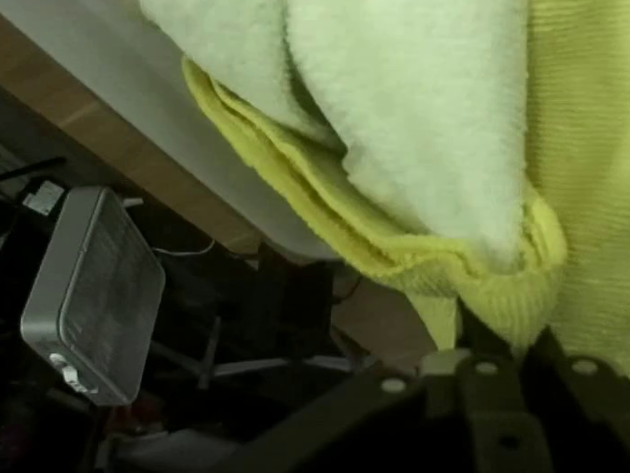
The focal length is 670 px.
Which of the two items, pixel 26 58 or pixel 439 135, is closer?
pixel 439 135

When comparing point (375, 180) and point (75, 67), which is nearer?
point (375, 180)

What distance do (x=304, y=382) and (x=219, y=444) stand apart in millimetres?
533

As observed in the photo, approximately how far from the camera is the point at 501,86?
0.411 ft

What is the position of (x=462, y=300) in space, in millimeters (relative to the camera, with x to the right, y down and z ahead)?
(34, 15, 149)

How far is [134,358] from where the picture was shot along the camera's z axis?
213.9 centimetres

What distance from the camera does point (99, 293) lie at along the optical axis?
1.950 m

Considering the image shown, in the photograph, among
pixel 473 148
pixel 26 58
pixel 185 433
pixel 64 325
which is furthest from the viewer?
pixel 185 433

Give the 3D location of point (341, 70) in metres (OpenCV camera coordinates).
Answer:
(0.006, -0.035, 0.141)

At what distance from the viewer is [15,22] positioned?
259 millimetres

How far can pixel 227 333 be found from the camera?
2.697 metres

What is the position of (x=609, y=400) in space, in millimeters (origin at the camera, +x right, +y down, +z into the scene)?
(51, 29, 112)

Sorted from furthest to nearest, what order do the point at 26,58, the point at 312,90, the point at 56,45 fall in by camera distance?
1. the point at 26,58
2. the point at 56,45
3. the point at 312,90

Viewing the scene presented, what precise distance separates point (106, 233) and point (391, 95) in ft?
6.484

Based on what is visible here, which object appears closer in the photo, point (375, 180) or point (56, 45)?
point (375, 180)

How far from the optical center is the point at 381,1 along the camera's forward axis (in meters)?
0.133

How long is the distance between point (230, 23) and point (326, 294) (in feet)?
2.526

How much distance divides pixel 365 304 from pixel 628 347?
37.00 inches

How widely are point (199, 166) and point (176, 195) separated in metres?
0.601

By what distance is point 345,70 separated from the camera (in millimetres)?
140

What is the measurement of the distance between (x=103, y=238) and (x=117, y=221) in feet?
0.340

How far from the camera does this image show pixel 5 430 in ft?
8.183

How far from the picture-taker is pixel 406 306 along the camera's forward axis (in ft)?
3.532
